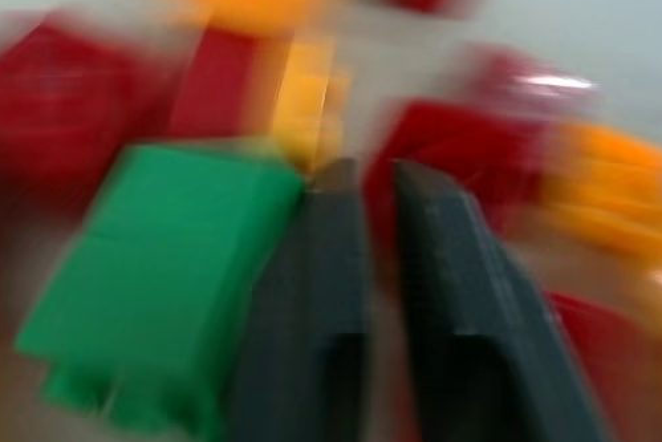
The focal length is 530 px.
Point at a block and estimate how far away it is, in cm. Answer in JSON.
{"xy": [138, 320], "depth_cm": 7.5}
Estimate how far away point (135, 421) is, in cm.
7.9
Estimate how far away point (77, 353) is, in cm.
7.2
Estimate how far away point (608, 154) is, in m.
0.13
